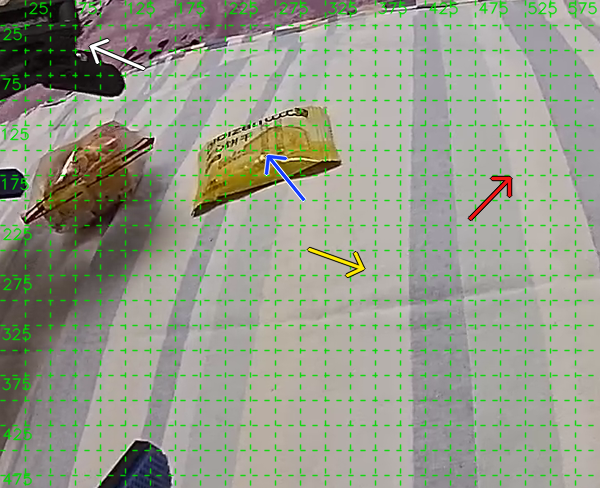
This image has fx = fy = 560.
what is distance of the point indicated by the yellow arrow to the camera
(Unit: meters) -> 0.202 m
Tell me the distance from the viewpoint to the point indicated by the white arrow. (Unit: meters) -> 0.857 m
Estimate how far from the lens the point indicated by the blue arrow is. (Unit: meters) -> 0.261 m
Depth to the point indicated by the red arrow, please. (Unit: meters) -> 0.209 m
